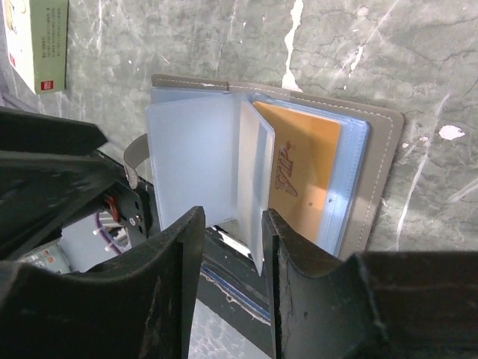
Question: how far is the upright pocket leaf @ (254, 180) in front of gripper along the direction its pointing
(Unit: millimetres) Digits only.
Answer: 20

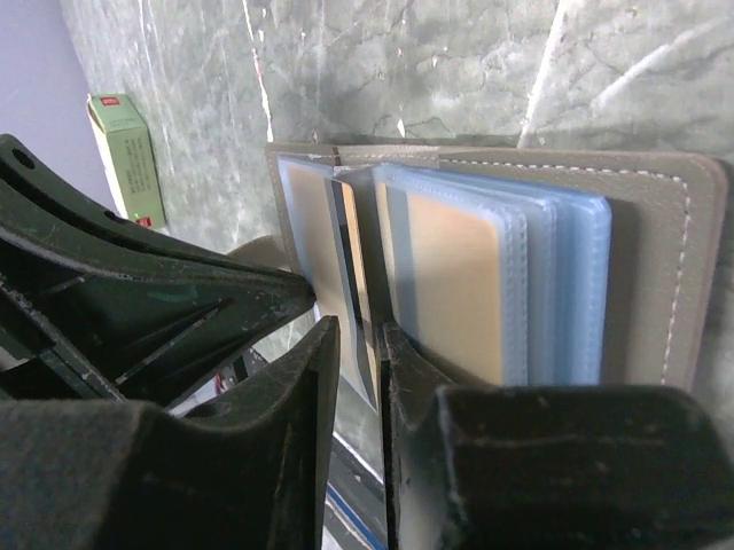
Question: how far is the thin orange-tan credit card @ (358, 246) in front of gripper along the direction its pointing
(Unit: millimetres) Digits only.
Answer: 10

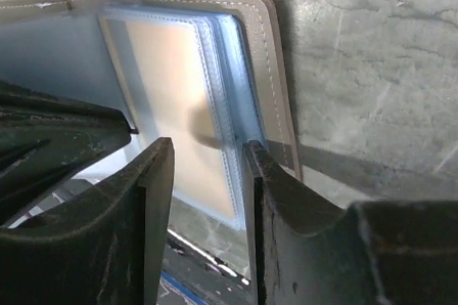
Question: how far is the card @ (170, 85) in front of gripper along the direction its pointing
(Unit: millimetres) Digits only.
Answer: 20

